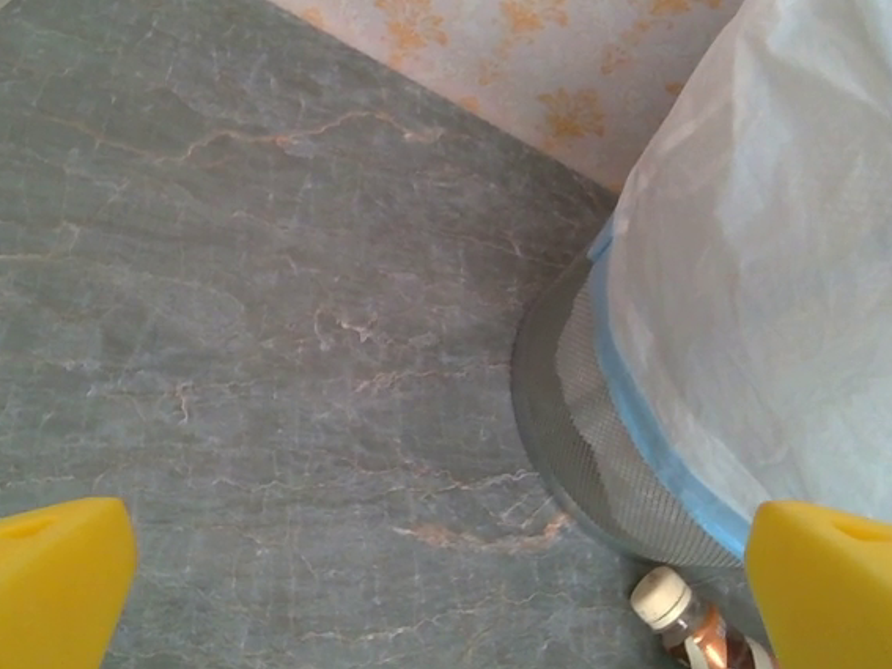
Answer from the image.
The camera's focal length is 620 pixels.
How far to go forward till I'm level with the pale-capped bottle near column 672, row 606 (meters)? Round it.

~0.17 m.

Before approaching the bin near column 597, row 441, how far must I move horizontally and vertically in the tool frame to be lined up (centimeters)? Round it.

8 cm right, 13 cm down.

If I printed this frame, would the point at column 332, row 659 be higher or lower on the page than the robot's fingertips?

Lower.

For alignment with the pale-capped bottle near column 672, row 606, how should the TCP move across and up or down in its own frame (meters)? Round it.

0.13 m right, 0.23 m down.

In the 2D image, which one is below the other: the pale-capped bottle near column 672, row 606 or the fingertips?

The pale-capped bottle near column 672, row 606.

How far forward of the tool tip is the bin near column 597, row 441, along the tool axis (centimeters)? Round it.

~19 cm.

